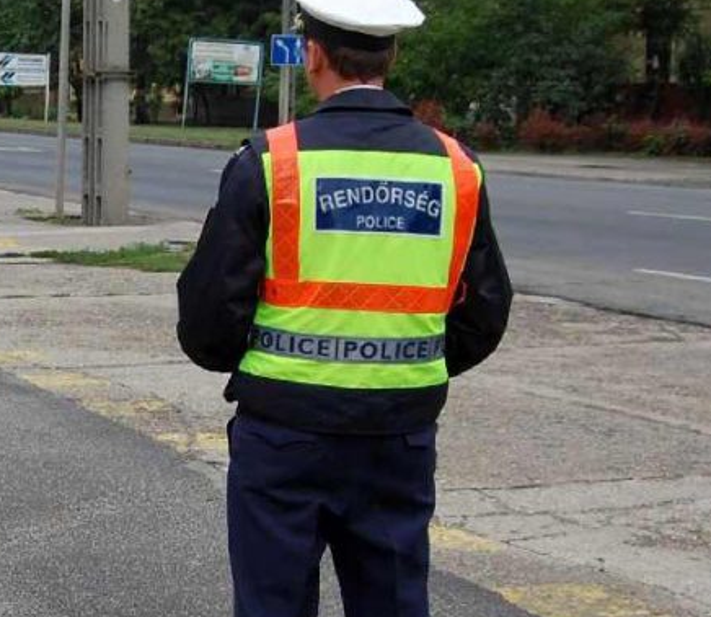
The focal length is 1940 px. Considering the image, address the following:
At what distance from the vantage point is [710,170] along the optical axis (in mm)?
35752

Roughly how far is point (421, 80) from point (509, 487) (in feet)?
128

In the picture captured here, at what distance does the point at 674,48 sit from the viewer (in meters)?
45.9

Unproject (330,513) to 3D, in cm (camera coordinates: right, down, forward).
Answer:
(-5, 38, 364)

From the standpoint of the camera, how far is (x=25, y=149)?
41.4 metres

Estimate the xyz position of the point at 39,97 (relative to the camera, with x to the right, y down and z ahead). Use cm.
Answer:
(-1220, -816, 7543)

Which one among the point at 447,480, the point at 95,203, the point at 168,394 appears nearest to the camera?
the point at 447,480

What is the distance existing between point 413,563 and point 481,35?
137 ft

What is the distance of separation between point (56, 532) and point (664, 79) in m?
41.0

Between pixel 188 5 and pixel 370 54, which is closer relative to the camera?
pixel 370 54

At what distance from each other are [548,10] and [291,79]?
982 centimetres

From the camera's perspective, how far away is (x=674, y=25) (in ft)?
149

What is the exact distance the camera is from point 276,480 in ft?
11.8

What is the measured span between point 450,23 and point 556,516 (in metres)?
38.4

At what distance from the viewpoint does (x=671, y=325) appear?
13.1 meters

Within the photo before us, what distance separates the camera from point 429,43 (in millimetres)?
45313

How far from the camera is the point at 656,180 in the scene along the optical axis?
3254 centimetres

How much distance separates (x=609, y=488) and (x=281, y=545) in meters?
4.27

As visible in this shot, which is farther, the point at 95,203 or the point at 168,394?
the point at 95,203

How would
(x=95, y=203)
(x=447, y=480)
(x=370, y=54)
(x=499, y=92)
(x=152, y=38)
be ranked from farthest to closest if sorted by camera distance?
(x=152, y=38) → (x=499, y=92) → (x=95, y=203) → (x=447, y=480) → (x=370, y=54)

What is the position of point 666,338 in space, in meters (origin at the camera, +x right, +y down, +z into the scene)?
(1.98, 0.19, 12.38)

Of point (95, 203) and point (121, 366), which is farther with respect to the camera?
point (95, 203)

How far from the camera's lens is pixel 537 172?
34.9m
